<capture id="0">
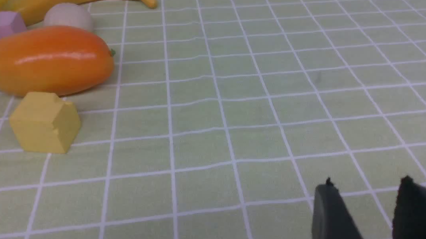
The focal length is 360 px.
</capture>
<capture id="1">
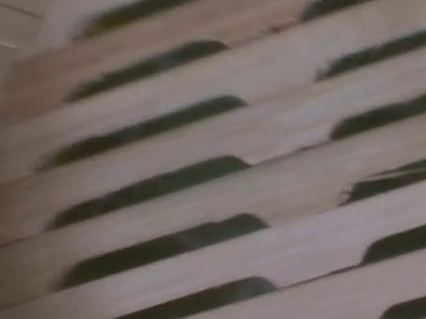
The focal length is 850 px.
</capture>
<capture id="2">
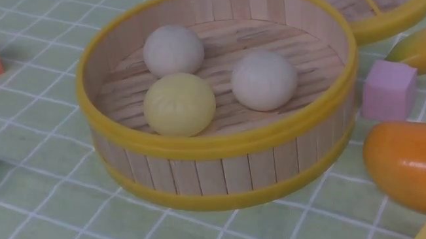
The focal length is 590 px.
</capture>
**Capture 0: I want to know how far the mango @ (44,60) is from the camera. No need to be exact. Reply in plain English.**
31 cm, roughly.

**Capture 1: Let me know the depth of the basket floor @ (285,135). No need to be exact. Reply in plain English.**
19 cm.

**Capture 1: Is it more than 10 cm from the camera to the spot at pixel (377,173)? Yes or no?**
yes

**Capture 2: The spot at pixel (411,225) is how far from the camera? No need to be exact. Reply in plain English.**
That's 39 cm.

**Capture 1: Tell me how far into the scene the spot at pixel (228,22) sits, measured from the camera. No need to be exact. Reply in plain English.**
Close to 20 cm.

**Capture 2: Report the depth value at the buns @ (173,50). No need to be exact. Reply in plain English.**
Estimated at 50 cm.

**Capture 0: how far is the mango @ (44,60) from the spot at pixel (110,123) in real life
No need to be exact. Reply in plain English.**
That's roughly 8 cm.

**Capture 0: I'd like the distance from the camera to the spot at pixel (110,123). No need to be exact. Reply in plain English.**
I'd estimate 31 cm.

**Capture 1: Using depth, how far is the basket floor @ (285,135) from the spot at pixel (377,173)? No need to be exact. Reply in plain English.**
My estimate is 2 cm.

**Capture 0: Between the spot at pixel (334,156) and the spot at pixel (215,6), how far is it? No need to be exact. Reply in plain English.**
Somewhere around 28 cm.

